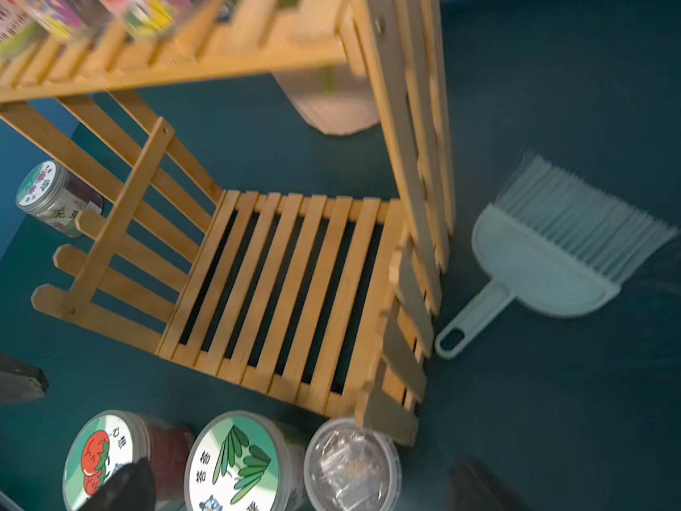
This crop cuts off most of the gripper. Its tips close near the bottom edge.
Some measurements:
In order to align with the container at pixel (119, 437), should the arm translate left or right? My answer: left.
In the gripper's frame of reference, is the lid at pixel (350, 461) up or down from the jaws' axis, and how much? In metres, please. The TCP, moving up or down in the gripper frame to center on the lid at pixel (350, 461), needs to go 0.15 metres down.
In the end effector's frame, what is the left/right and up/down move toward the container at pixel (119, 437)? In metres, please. The gripper should go 0.15 metres to the left and 0.19 metres down.
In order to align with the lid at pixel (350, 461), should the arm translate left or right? My answer: right.
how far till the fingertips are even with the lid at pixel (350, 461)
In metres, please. 0.13 metres ahead.
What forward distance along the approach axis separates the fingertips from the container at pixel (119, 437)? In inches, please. About 7 inches along the axis.
